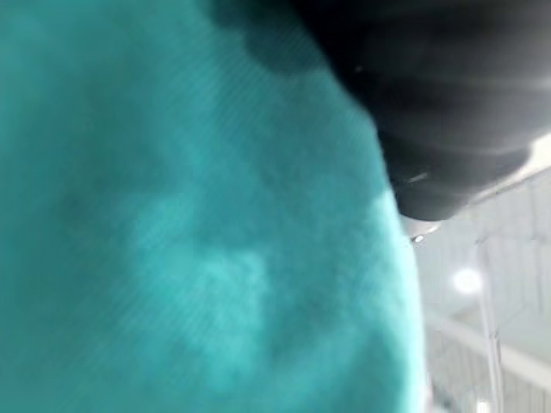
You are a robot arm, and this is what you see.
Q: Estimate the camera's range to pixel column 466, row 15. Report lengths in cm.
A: The camera is 6.6 centimetres from pixel column 466, row 15.
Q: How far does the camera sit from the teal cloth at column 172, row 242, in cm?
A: I'd say 6.3 centimetres.
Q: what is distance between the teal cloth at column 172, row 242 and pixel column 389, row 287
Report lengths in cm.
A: They're about 5.9 centimetres apart.
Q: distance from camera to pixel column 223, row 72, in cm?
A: Somewhere near 6.3 centimetres.
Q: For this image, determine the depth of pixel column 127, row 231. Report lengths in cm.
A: Around 6.1 centimetres.
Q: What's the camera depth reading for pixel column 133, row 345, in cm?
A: 5.9 centimetres, roughly.
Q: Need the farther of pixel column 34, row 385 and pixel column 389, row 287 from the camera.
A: The more distant is pixel column 389, row 287.
